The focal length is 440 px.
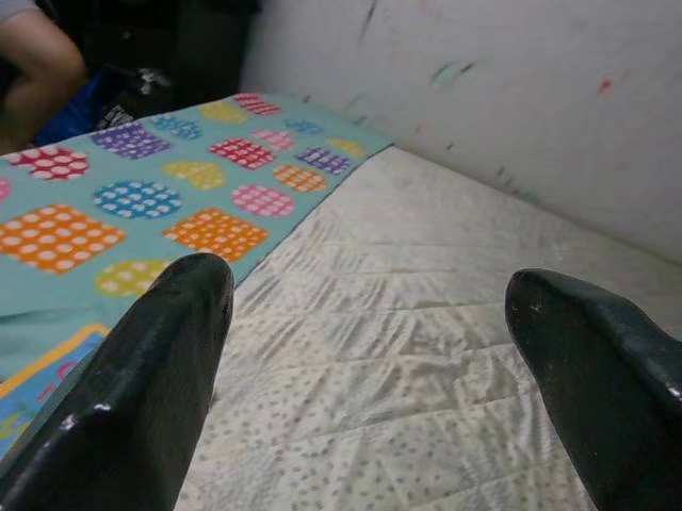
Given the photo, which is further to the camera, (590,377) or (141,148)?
(141,148)

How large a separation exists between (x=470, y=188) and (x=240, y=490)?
110.1 cm

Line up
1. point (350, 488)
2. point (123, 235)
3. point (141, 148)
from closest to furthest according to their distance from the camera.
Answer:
point (350, 488)
point (123, 235)
point (141, 148)

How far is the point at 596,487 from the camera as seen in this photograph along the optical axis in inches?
2.80

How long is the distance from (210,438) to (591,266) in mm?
1027

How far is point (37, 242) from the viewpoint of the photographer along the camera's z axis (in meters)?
0.574

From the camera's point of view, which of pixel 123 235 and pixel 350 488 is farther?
pixel 123 235

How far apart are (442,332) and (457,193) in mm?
648

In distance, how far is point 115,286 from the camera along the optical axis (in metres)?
0.550

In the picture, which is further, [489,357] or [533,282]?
[489,357]

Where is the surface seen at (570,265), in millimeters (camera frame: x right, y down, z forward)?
(548, 15, 1056)

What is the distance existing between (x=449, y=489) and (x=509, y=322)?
0.428m

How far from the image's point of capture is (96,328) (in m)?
0.478

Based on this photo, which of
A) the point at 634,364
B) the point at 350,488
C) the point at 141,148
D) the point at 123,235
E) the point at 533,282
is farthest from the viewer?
the point at 141,148

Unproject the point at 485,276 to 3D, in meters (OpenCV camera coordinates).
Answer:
(0.280, 0.035, 0.876)

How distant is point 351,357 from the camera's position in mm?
575

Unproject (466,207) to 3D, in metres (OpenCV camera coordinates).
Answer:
(0.320, -0.140, 1.159)

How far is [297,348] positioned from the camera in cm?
55.7

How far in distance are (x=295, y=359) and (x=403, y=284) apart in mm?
282

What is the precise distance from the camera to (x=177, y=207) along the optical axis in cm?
74.4

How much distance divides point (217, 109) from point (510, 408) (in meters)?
1.012

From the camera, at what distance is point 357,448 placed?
0.465 meters

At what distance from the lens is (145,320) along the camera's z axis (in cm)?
6.8
